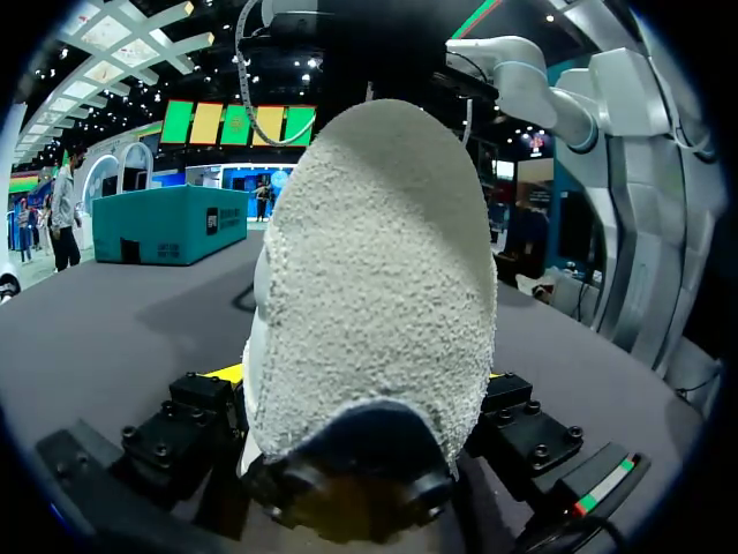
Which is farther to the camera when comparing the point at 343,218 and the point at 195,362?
the point at 195,362

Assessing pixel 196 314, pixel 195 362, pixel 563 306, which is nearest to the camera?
pixel 195 362

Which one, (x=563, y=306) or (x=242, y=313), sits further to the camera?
(x=563, y=306)

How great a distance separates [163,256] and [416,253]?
45.8 centimetres

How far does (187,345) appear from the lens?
0.497 feet

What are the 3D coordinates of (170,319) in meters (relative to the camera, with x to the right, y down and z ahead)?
(-0.185, 0.042, 0.182)

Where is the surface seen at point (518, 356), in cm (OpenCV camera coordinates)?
(14.6, 7.4, 18.4)

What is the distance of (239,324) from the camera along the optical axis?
0.656ft

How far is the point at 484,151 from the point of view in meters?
2.329

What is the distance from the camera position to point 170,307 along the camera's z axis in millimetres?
203

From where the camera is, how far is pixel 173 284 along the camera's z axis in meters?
0.262

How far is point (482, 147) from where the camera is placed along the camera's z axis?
7.523ft

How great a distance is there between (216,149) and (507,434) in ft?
20.431

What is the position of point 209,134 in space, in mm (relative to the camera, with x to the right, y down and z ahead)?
(-3531, -3302, 4166)

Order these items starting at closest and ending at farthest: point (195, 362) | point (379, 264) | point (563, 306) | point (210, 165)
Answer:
point (379, 264) → point (195, 362) → point (563, 306) → point (210, 165)

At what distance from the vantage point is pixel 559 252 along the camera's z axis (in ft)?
3.388

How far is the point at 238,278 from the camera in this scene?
1.052 feet

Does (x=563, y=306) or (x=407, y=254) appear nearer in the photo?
(x=407, y=254)

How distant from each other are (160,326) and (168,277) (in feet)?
0.539

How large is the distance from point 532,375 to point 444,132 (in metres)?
0.195

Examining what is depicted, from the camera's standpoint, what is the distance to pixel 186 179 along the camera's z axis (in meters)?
4.305

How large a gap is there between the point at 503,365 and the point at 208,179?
6.084m

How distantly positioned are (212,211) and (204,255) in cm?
9.4
